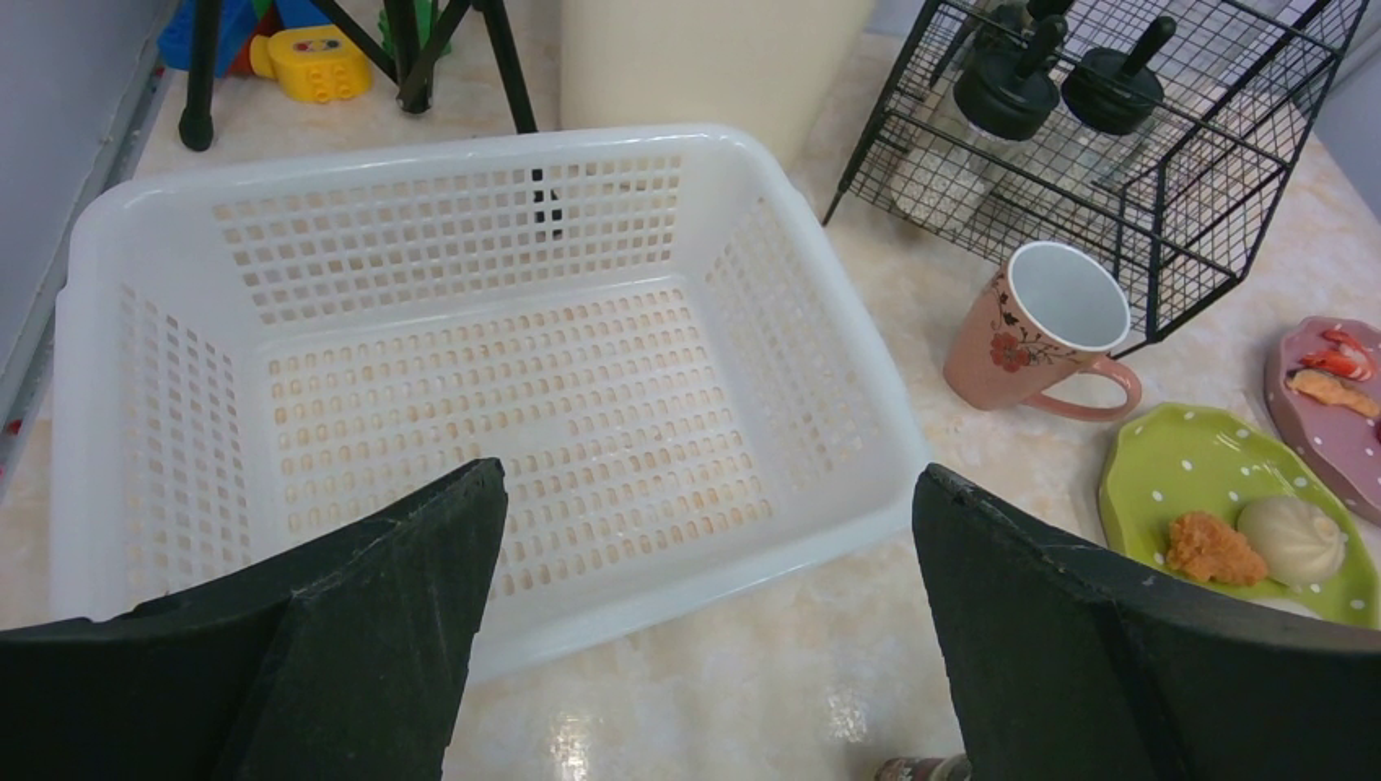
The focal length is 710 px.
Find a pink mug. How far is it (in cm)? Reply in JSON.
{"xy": [1072, 296], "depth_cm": 44.7}
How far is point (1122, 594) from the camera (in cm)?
8.0
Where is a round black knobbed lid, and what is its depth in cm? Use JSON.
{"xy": [1109, 90], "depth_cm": 46.1}
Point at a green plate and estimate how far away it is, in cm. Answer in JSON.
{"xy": [1191, 459], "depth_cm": 50.1}
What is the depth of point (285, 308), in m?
0.388
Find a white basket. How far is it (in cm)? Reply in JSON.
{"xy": [559, 301], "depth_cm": 45.7}
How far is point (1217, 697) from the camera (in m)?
0.061
